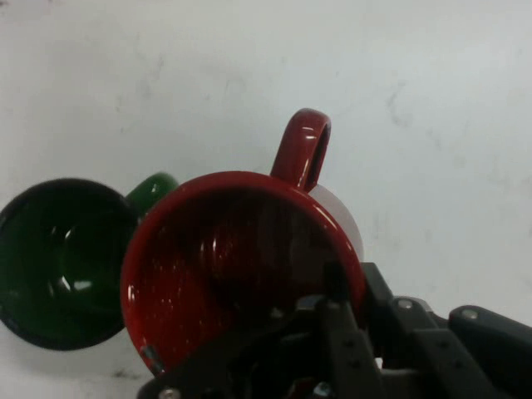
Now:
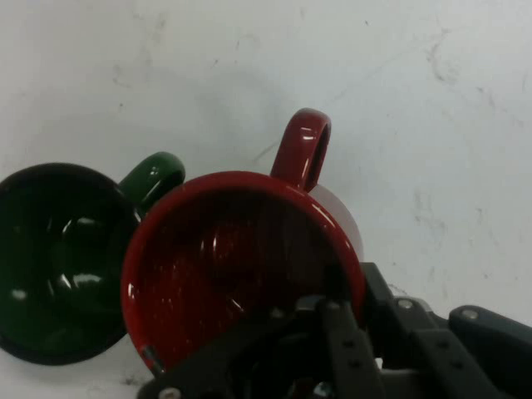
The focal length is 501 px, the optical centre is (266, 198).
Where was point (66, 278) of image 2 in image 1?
[66, 281]
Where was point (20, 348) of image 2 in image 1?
[36, 336]
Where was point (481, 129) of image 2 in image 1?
[429, 165]
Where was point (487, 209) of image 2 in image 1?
[433, 233]
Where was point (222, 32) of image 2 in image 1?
[215, 73]
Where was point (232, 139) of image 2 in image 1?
[220, 164]
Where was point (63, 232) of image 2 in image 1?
[66, 237]
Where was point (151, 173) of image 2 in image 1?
[153, 190]
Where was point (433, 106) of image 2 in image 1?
[390, 145]
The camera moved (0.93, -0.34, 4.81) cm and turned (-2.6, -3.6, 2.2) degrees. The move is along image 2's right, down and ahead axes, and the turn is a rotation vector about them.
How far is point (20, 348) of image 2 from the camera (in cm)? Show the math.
In image 1: (36, 336)
Lens distortion: small
With the camera's turn undone = (36, 336) rotated by (2.6, 3.6, -2.2) degrees = (80, 316)
Disparity in x = 80 - 20 = 60 px
Pixels from centre = 80 - 266 = -186 px
Depth = (focal length * move right - pixels from centre * move ahead) / disparity = (501 * 0.93 - (-186) * 4.81) / 60 = (465.93 - (-894.66)) / 60 = 1360.59 / 60 = 22.7 cm
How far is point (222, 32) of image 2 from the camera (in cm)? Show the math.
In image 1: (215, 73)
Lens distortion: small
With the camera's turn undone = (215, 73) rotated by (2.6, 3.6, -2.2) degrees = (241, 51)
Disparity in x = 241 - 222 = 19 px
Pixels from centre = 241 - 266 = -25 px
Depth = (focal length * move right - pixels from centre * move ahead) / disparity = (501 * 0.93 - (-25) * 4.81) / 19 = (465.93 - (-120.25)) / 19 = 586.18 / 19 = 30.9 cm
